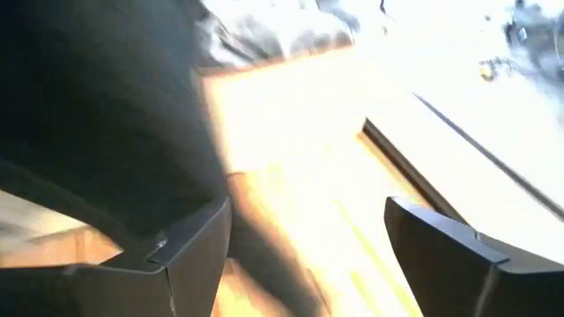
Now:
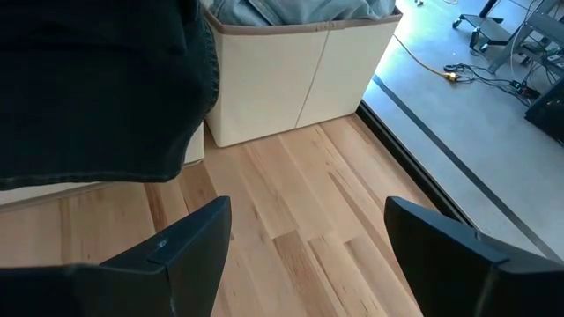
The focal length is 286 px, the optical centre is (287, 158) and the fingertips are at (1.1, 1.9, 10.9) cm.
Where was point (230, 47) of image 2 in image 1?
[212, 87]
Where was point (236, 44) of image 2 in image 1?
[217, 83]
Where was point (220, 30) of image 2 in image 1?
[200, 73]
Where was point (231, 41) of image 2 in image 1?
[212, 82]
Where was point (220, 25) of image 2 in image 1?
[198, 70]
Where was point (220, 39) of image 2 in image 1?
[201, 81]
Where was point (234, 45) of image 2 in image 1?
[217, 85]
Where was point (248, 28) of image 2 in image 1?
[226, 68]
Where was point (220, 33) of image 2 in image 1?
[200, 76]
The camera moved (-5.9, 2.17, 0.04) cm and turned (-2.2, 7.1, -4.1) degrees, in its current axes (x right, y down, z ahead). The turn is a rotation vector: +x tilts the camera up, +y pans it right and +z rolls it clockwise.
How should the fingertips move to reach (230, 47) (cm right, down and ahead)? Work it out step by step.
In image 1: (212, 87)
Lens distortion: small
With the camera's turn undone = (212, 87) rotated by (2.2, -7.1, 4.1) degrees = (178, 65)
Shift in x = 178 - 230 = -52 px
Pixels from centre = 178 - 287 = -109 px
Depth = (focal length * move right - pixels from centre * move ahead) / shift = (286 * (-5.9) - (-109) * 0.04) / (-52) = (-1687.4 - (-4.36)) / (-52) = -1683.04 / (-52) = 32.4 cm
Right of the camera = (x - centre x) * depth / focal length = (230 - 287) * 32.4 / 286 = -6.5 cm
Down from the camera = (y - centre y) * depth / focal length = (47 - 158) * 32.4 / 286 = -12.6 cm
From the fingertips = (right, down, depth) - fingertips = (-6.5, -12.6, 32.4) - (1.1, 1.9, 10.9) = (-7.6, -14.5, 21.5) cm
Between the fingers? no
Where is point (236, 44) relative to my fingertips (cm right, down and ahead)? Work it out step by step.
In image 1: (217, 83)
Lens distortion: small
With the camera's turn undone = (217, 83) rotated by (2.2, -7.1, 4.1) degrees = (183, 62)
Shift in x = 183 - 236 = -53 px
Pixels from centre = 183 - 287 = -104 px
Depth = (focal length * move right - pixels from centre * move ahead) / shift = (286 * (-5.9) - (-104) * 0.04) / (-53) = (-1687.4 - (-4.16)) / (-53) = -1683.24 / (-53) = 31.8 cm
Right of the camera = (x - centre x) * depth / focal length = (236 - 287) * 31.8 / 286 = -5.7 cm
Down from the camera = (y - centre y) * depth / focal length = (44 - 158) * 31.8 / 286 = -12.7 cm
From the fingertips = (right, down, depth) - fingertips = (-5.7, -12.7, 31.8) - (1.1, 1.9, 10.9) = (-6.8, -14.6, 20.9) cm
Between the fingers? no
